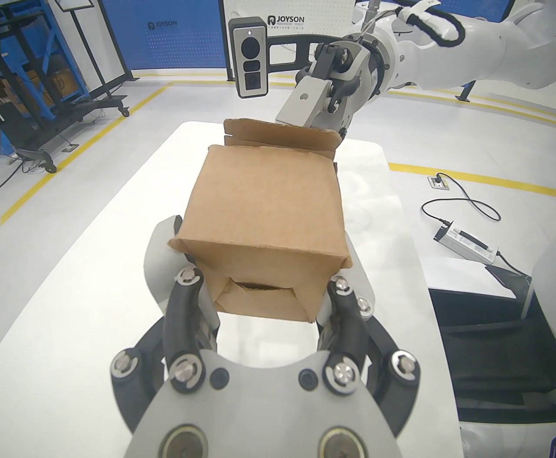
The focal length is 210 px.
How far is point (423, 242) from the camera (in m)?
1.102
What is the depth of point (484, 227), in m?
1.151
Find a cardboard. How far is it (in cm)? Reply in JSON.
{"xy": [263, 231], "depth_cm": 9.1}
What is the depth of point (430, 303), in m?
0.301
